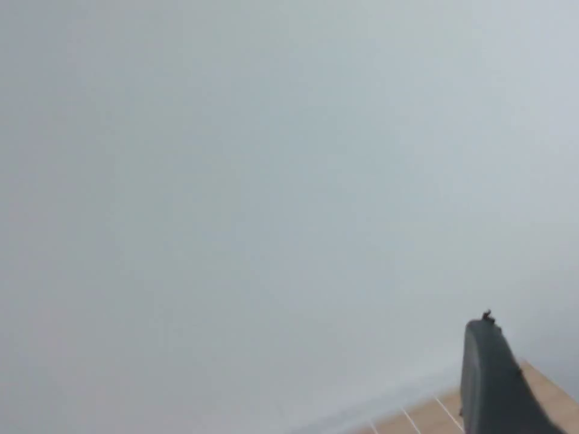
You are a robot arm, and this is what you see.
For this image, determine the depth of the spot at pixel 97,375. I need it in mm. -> ~631 mm.
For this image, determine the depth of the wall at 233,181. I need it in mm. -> ~606 mm.
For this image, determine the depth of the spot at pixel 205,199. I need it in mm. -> ~604 mm.
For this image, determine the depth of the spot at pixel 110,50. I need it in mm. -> ~545 mm.
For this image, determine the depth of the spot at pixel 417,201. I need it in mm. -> ~669 mm.
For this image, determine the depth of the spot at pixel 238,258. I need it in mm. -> ~632 mm.
